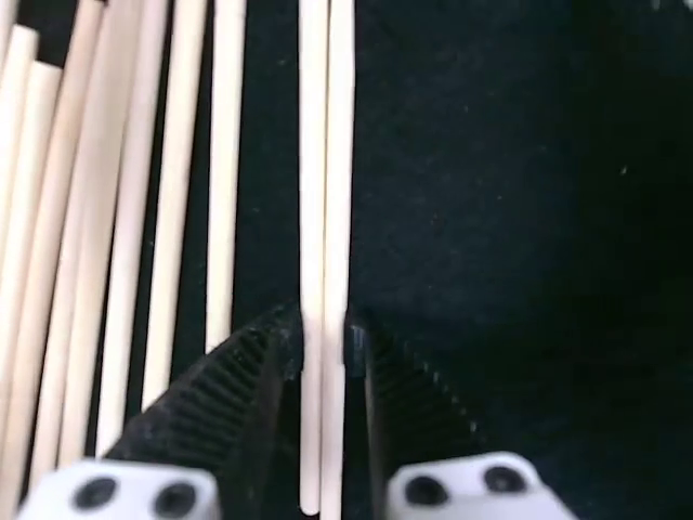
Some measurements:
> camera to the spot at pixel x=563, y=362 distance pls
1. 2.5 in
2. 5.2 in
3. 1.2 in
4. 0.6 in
2
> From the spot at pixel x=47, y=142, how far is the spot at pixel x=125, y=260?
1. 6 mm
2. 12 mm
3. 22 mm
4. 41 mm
4
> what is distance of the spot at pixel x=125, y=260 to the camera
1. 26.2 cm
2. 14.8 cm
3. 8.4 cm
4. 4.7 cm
2
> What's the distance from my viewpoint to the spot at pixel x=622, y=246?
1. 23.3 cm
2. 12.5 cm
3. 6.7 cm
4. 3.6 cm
2
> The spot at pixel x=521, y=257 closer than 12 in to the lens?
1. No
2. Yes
2
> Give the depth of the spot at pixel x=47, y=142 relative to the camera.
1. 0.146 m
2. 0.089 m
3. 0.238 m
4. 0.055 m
1
